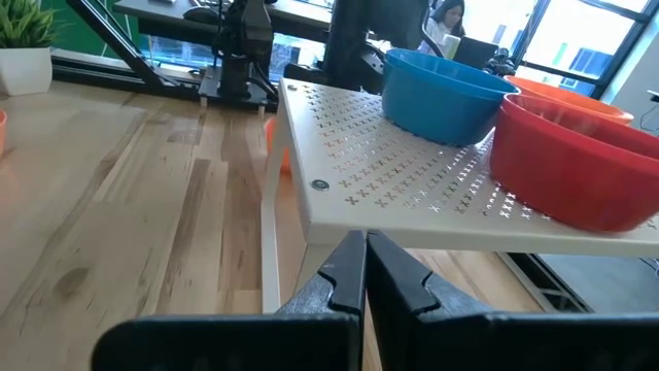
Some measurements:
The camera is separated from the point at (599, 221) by 19.3 centimetres.
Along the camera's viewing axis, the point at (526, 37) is 340.0 centimetres out.
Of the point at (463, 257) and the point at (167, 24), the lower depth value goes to the point at (463, 257).
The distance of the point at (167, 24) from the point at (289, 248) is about 93.1 centimetres.
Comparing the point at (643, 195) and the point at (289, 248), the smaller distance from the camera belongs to the point at (643, 195).
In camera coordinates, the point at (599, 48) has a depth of 359.6 centimetres.
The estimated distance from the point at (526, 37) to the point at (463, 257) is 384.0 centimetres.
